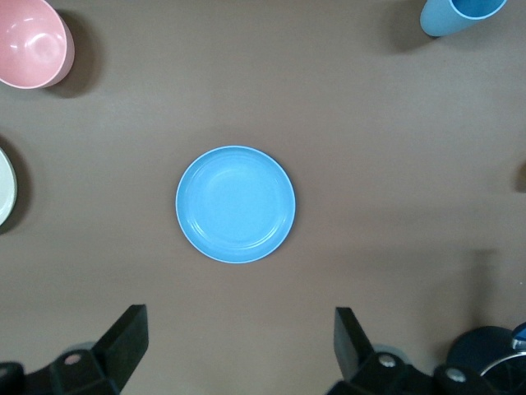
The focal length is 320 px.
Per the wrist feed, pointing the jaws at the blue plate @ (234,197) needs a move up.
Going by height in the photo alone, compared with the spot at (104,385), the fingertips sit higher.
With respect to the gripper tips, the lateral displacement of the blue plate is 1.5 inches left.
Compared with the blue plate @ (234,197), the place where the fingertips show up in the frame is lower.
